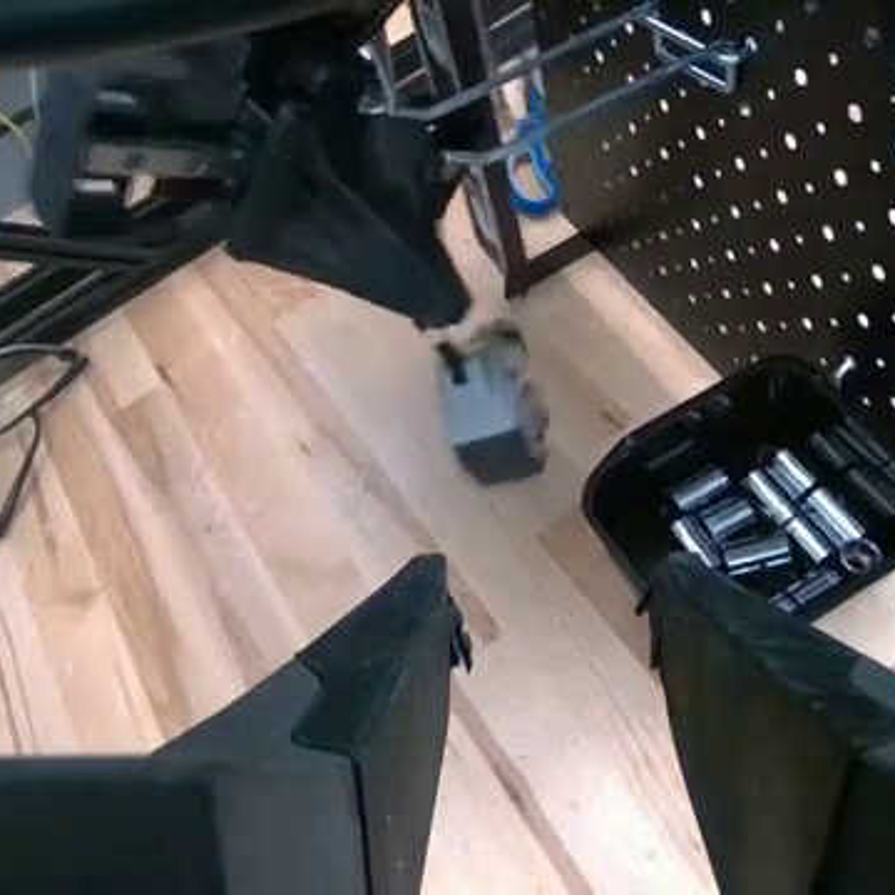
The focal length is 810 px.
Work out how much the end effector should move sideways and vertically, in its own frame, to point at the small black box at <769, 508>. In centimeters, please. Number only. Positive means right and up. 11.1, -9.0
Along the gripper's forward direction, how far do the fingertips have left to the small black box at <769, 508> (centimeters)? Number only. 21.9
